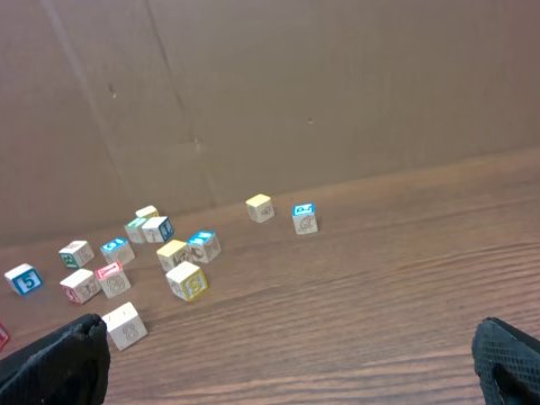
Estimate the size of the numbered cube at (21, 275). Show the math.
Actual size ≈ 4.0 cm
Edge pixels: (17, 266), (30, 291)
Apparent size = √((30 − 17)² + (291 − 266)²) = 28 px
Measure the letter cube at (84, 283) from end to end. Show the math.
Actual size ≈ 3.8 cm
Edge pixels: (67, 295), (94, 277)
Apparent size = √((94 − 67)² + (295 − 277)²) = 32 px
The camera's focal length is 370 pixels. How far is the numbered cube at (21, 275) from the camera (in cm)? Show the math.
Depth = focal length × actual size ÷ apparent size = 370 × 4.0 ÷ 28 = 52.9 cm
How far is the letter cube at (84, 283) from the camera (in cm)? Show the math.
Depth = focal length × actual size ÷ apparent size = 370 × 3.8 ÷ 32 = 43.9 cm
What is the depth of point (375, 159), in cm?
60.9
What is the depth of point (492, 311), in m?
0.31
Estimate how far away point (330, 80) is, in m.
0.55
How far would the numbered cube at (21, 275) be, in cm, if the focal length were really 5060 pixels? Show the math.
Depth = focal length × actual size ÷ apparent size = 5060 × 4.0 ÷ 28 = 722.9 cm
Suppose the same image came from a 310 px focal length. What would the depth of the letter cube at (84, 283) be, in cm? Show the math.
Depth = focal length × actual size ÷ apparent size = 310 × 3.8 ÷ 32 = 36.8 cm
